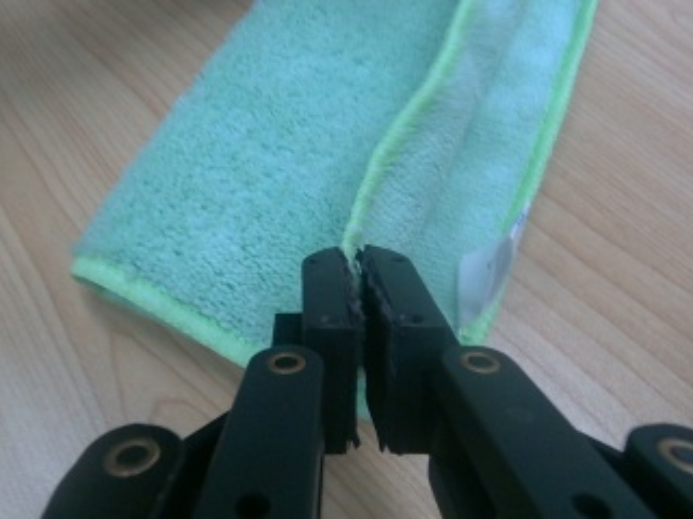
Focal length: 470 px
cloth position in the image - <286, 171>
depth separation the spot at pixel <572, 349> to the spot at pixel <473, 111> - 30 mm
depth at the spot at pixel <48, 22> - 207 mm
